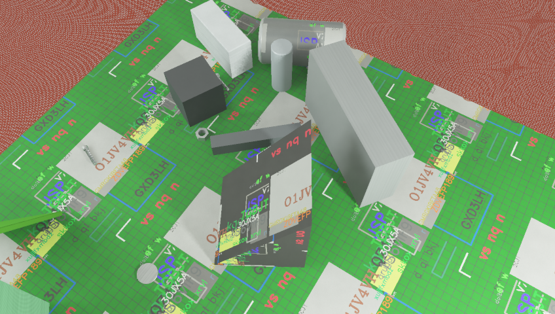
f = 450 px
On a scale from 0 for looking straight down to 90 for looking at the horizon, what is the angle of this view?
roughly 29 deg
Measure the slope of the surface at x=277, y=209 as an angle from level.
roughly 53 deg
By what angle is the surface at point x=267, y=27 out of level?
roughly 10 deg
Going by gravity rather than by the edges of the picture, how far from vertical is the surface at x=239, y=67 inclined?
roughly 0 deg
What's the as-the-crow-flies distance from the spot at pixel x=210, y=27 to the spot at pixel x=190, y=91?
roughly 4 inches
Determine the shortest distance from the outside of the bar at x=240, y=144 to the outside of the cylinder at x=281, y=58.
roughly 3 inches
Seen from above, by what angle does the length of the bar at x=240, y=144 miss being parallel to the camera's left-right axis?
roughly 10 deg
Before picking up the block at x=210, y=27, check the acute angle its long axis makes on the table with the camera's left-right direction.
roughly 54 deg
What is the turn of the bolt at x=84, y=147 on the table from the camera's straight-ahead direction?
roughly 36 deg
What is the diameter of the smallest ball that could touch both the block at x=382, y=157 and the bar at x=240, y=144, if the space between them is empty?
roughly 1 inch
